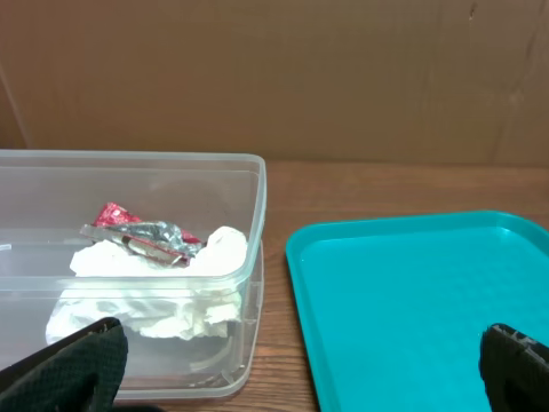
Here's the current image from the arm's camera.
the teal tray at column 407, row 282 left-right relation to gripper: right
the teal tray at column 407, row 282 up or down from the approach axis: down
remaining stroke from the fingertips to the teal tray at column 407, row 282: 22.5 cm
